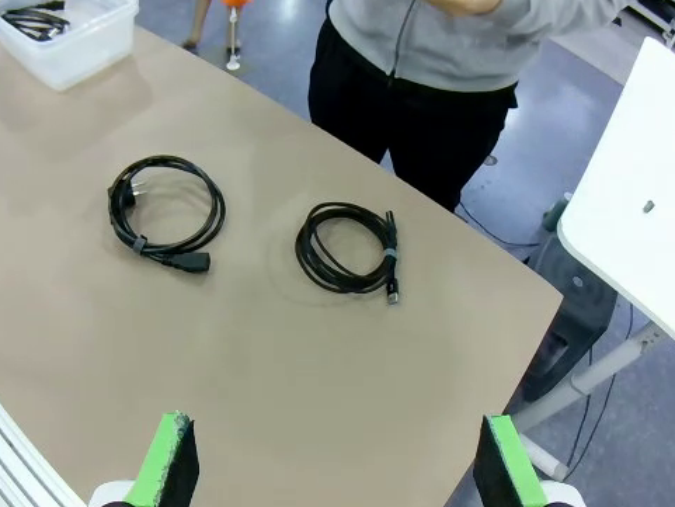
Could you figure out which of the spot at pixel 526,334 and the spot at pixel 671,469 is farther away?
The spot at pixel 671,469

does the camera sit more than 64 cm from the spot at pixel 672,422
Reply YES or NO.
YES

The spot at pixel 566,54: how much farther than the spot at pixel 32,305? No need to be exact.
241 cm

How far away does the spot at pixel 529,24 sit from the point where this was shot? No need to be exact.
60 cm

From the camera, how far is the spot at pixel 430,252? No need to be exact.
68 cm

